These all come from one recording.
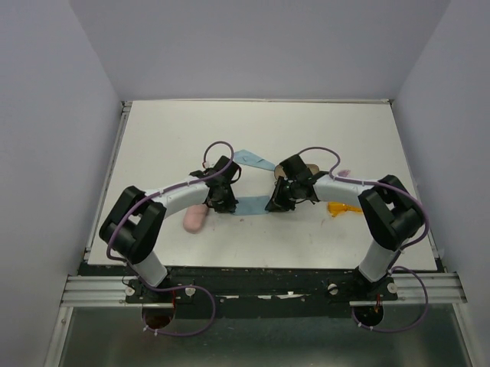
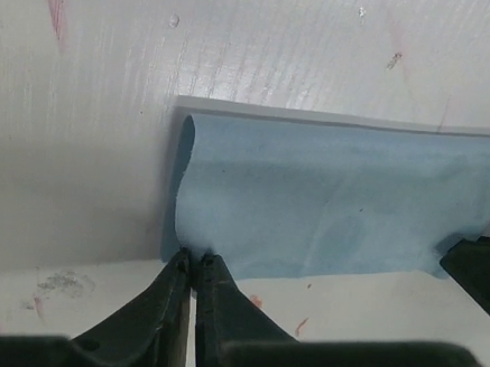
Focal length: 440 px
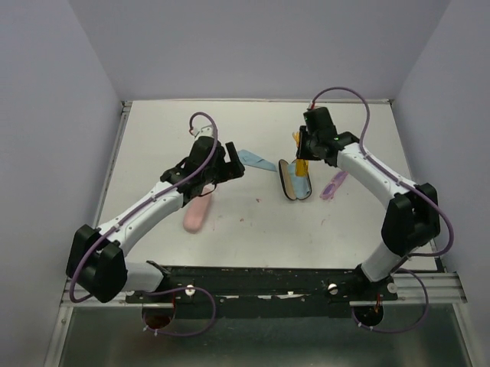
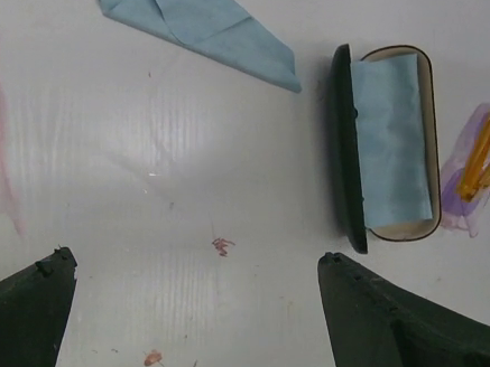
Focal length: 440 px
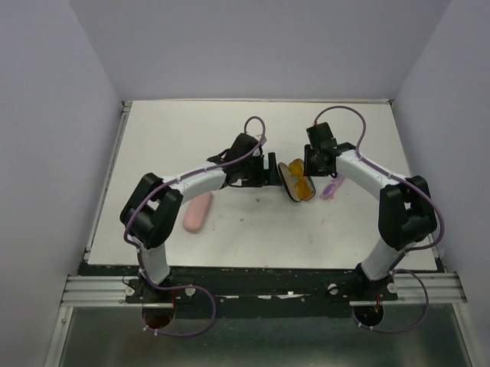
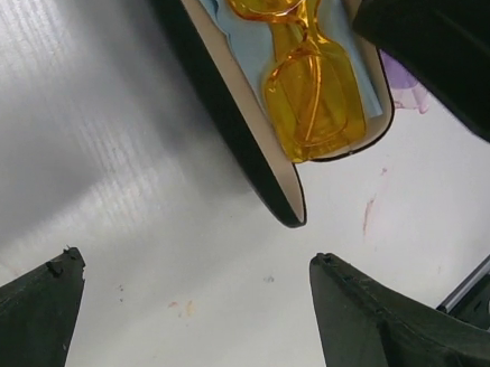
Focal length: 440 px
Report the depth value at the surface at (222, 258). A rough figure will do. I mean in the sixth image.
~250 millimetres
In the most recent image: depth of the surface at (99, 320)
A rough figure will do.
~208 millimetres
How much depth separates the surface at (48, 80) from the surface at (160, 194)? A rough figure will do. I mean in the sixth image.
~44 millimetres
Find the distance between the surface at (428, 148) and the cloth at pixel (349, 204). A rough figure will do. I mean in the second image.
~33 millimetres
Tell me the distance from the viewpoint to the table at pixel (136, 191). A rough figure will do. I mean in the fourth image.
~291 millimetres
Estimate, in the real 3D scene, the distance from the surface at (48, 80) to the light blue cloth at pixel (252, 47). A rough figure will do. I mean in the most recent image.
~92 millimetres
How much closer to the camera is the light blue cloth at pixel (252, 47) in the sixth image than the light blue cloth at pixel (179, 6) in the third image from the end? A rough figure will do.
89 millimetres
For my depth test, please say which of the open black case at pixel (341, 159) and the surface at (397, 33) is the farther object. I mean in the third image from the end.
The surface at (397, 33)
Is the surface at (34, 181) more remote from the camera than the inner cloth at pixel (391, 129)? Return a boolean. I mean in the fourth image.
False
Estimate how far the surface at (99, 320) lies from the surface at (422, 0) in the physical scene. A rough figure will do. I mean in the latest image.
~197 millimetres
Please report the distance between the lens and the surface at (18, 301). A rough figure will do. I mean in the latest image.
~96 millimetres
